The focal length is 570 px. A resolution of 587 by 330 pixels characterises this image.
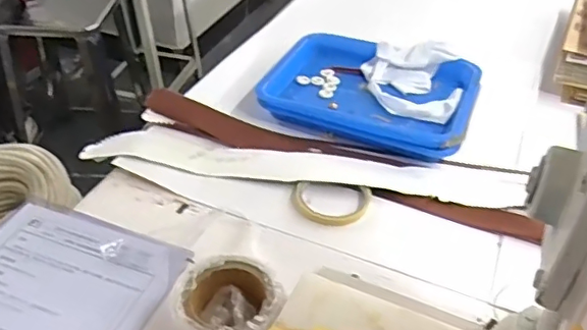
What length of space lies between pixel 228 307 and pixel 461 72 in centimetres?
50.0

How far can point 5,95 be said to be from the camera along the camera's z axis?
1.516 metres

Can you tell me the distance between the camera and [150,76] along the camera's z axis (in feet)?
5.897

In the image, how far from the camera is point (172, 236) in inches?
24.54

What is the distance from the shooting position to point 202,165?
707mm

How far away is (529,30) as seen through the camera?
3.370 ft

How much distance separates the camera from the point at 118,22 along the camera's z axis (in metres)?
1.674

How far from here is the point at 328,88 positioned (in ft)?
2.680

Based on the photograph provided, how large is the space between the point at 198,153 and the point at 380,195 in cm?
23.7

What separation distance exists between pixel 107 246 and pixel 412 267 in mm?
328

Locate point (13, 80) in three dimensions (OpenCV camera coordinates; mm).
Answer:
(-754, -227, 1534)

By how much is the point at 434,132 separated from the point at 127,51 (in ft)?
4.224

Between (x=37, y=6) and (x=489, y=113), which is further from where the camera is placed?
(x=37, y=6)

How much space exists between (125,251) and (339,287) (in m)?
0.243

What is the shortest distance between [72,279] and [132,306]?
71 mm

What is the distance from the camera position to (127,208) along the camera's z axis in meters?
0.656

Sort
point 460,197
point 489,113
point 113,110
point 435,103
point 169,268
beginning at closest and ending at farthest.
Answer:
point 169,268, point 460,197, point 435,103, point 489,113, point 113,110

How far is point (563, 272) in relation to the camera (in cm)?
28.0

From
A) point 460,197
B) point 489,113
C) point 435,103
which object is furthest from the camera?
point 489,113

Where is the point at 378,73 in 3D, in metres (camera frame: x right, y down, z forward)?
(0.124, -0.133, 0.831)

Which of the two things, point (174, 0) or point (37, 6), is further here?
point (174, 0)

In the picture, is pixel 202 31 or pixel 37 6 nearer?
pixel 37 6

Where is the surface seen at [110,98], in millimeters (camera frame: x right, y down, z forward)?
(-520, -190, 1617)
